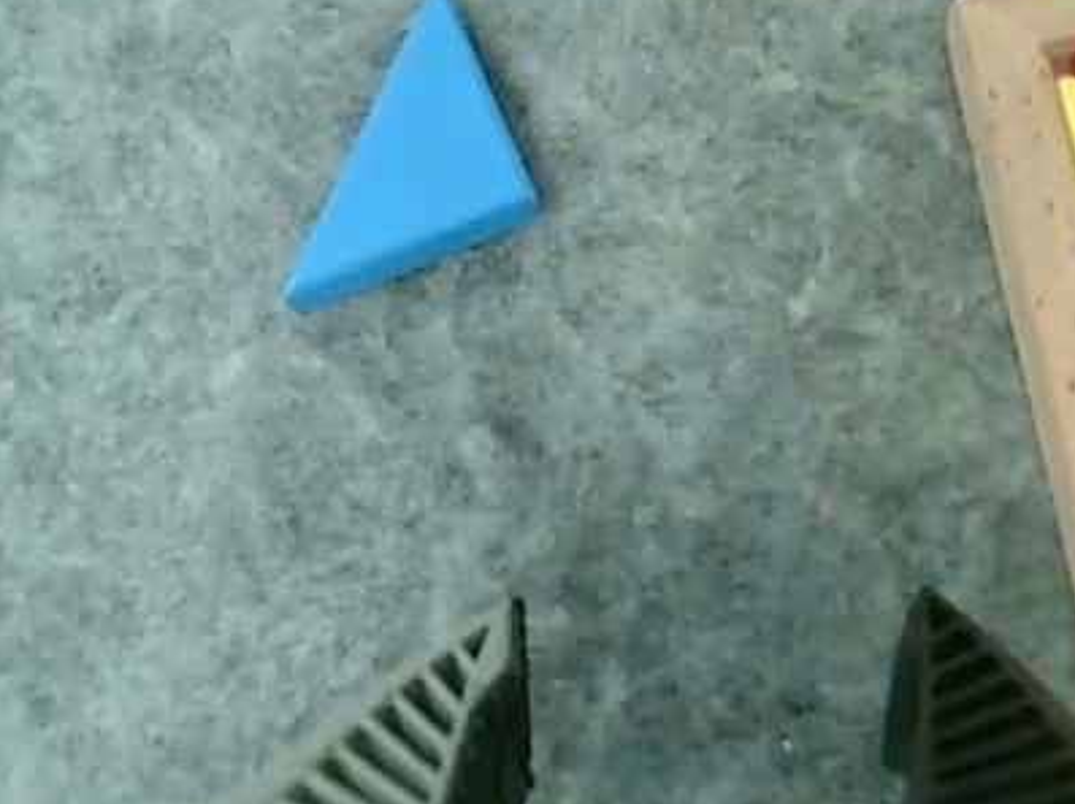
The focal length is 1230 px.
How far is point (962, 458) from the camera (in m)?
0.146
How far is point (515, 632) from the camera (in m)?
0.123
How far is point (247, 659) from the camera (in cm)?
14.8
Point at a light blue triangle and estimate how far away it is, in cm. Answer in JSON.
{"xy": [418, 166], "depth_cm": 15.2}
